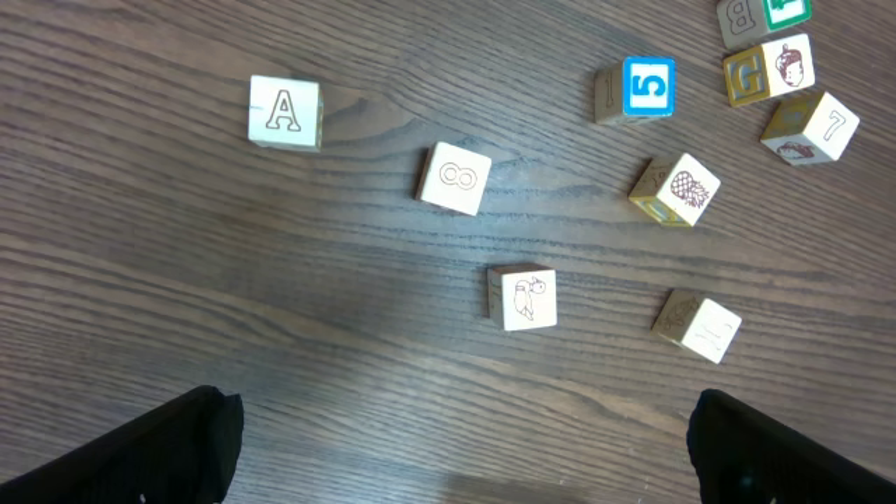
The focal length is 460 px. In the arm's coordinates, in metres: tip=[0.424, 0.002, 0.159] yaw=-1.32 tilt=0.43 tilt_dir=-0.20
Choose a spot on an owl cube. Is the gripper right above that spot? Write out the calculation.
Owl cube: pixel (676, 188)
Spot straight below the gripper: (391, 291)
Error right in the picture ≈ 0.155 m
Error up in the picture ≈ 0.059 m
Picture right, in the arm's axes = (cos(yaw), sin(yaw)) = (cos(-1.32), sin(-1.32)) = (0.248, -0.969)
Picture up, in the arm's axes = (-sin(yaw), cos(yaw)) = (0.969, 0.248)
Move = error right * picture right + error up * picture up = 0.155 * (0.248, -0.969) + 0.059 * (0.969, 0.248) = (0.096, -0.136) m
Target = tip + move = (0.424, 0.002) + (0.096, -0.136) = (0.520, -0.134) m
Distance to move = sqrt(0.096^2 + (-0.136)^2) = 0.166 m
Lined up (within 0.02 m)? 0.166 >= 0.02, so no
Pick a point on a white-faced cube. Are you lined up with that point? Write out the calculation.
White-faced cube: pixel (284, 100)
Spot straight below the gripper: (391, 291)
Error right in the picture ≈ -0.051 m
Error up in the picture ≈ 0.096 m
Picture right, in the arm's axes = (cos(yaw), sin(yaw)) = (cos(-1.32), sin(-1.32)) = (0.248, -0.969)
Picture up, in the arm's axes = (-sin(yaw), cos(yaw)) = (0.969, 0.248)
Move = error right * picture right + error up * picture up = -0.051 * (0.248, -0.969) + 0.096 * (0.969, 0.248) = (0.080, 0.073) m
Target = tip + move = (0.424, 0.002) + (0.080, 0.073) = (0.504, 0.075) m
Distance to move = sqrt(0.080^2 + 0.073^2) = 0.108 m
Lined up (within 0.02 m)? 0.108 >= 0.02, so no
